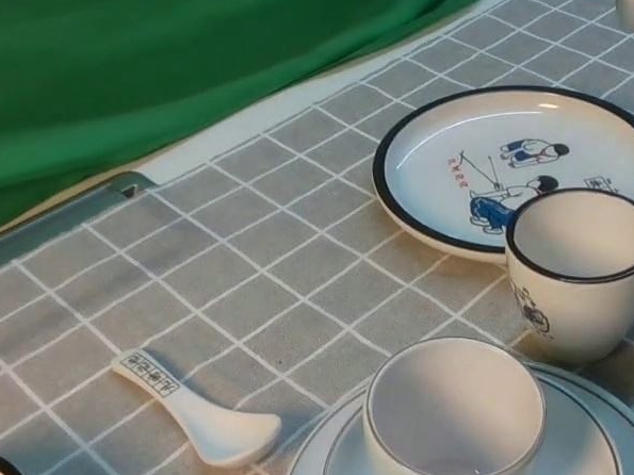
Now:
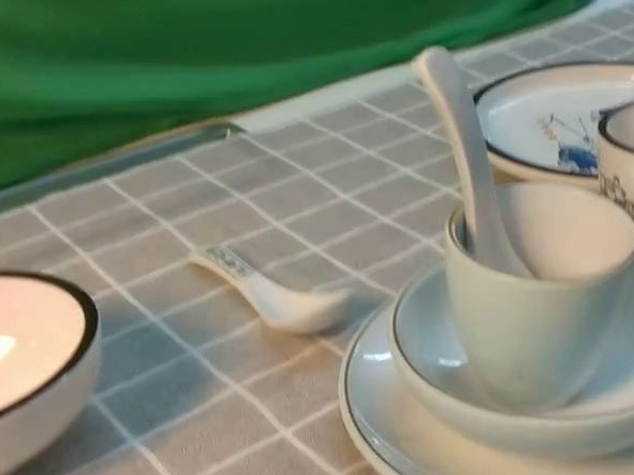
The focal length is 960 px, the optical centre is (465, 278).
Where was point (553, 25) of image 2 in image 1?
[458, 19]
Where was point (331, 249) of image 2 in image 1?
[255, 343]
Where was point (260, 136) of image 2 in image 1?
[169, 192]
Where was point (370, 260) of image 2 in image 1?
[294, 357]
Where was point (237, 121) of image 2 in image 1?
[143, 170]
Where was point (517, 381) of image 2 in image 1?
out of view
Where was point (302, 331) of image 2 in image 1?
[234, 466]
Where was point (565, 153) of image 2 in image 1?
[476, 206]
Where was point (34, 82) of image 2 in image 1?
out of view
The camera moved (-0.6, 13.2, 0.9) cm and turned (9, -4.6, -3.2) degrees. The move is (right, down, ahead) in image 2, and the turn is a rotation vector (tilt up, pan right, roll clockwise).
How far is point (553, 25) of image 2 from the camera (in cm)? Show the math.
Match in image 1: (458, 19)
Lens distortion: small
With the camera's turn undone = (458, 19) rotated by (-9, 4.6, 3.2) degrees = (544, 177)
Disparity in y = 177 - 25 = 152 px
Pixels from centre = 177 - 278 = -101 px
Depth = (focal length * move down - pixels from centre * move ahead) / disparity = (960 * 13.2 - (-101) * 0.9) / 152 = (12672 - (-90.9)) / 152 = 12762.9 / 152 = 84.0 cm
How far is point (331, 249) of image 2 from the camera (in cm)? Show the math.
Match in image 1: (255, 343)
Lens distortion: small
With the camera's turn undone = (255, 343) rotated by (-9, 4.6, 3.2) degrees = (323, 485)
Disparity in y = 485 - 249 = 236 px
Pixels from centre = 485 - 278 = 207 px
Depth = (focal length * move down - pixels from centre * move ahead) / disparity = (960 * 13.2 - 207 * 0.9) / 236 = (12672 - 186.3) / 236 = 12485.7 / 236 = 52.9 cm
